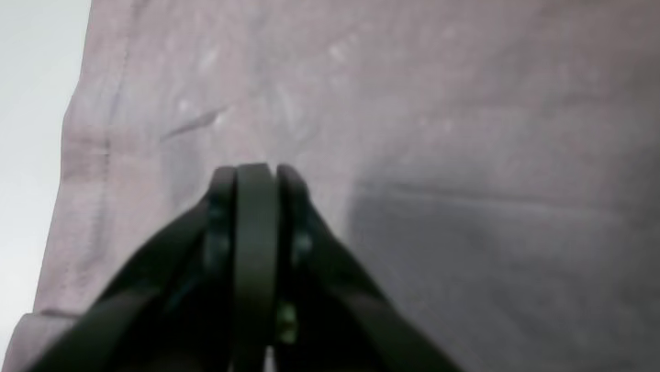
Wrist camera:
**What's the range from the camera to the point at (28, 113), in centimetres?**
18.9 cm.

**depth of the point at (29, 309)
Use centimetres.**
17.5 cm.

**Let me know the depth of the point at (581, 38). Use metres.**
0.198 m.

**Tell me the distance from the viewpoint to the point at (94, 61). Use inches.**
7.6 in.

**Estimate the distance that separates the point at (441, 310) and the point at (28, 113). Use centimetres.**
17.6 cm.

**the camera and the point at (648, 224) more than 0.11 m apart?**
Yes.

